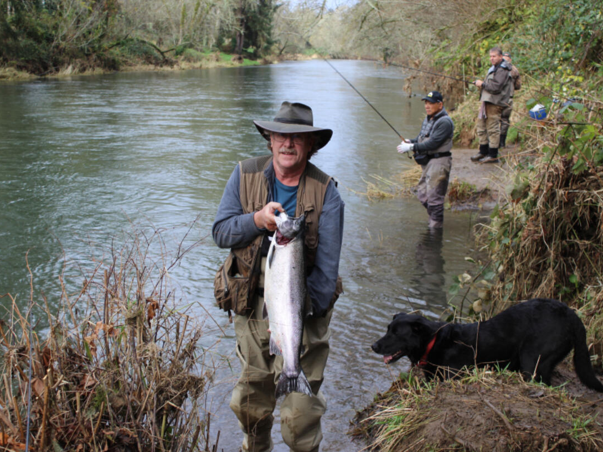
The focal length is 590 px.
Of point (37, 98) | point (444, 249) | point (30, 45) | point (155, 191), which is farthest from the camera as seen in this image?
point (30, 45)

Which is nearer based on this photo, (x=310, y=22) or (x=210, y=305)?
(x=210, y=305)

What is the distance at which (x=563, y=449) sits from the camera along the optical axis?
9.37 ft

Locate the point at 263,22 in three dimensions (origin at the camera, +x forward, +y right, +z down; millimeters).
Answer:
(57975, -3743, -19962)

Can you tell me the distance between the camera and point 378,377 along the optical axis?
466cm

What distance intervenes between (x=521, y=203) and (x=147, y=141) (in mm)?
11436

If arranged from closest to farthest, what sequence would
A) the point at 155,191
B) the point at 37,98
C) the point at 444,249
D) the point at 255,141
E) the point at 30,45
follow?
the point at 444,249, the point at 155,191, the point at 255,141, the point at 37,98, the point at 30,45

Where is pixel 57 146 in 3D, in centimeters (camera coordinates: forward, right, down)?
(1367, -564, -183)

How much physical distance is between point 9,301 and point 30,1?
101ft

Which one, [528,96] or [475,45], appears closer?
[528,96]

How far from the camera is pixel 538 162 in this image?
5.00 m

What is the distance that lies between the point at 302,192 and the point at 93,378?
1.36 m

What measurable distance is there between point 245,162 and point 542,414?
2.03m

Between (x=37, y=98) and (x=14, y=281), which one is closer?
(x=14, y=281)

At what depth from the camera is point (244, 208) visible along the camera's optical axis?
10.3 feet

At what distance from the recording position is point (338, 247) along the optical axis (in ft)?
10.2

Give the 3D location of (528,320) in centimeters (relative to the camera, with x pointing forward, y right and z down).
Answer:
(386, 148, 61)

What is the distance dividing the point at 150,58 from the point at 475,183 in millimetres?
35736

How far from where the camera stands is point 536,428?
2.85 meters

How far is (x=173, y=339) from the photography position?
132 inches

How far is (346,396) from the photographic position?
172 inches

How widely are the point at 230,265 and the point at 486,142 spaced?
30.1ft

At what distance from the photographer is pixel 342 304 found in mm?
6062
